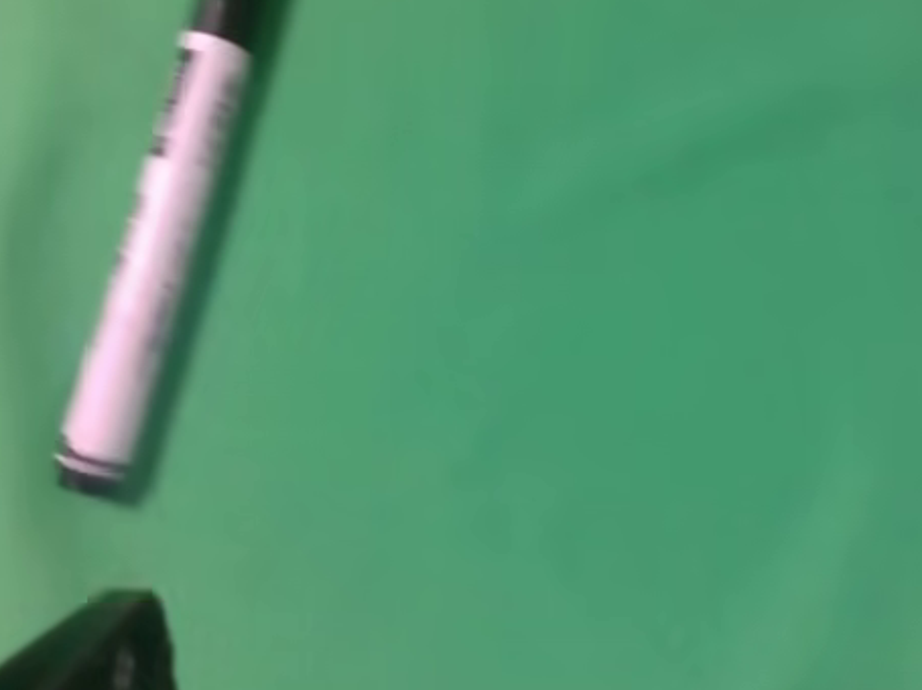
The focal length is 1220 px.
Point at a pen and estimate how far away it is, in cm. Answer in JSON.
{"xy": [165, 210], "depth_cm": 29.9}
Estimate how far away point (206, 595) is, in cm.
30.0
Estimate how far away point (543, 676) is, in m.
0.301
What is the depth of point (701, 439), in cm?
31.1
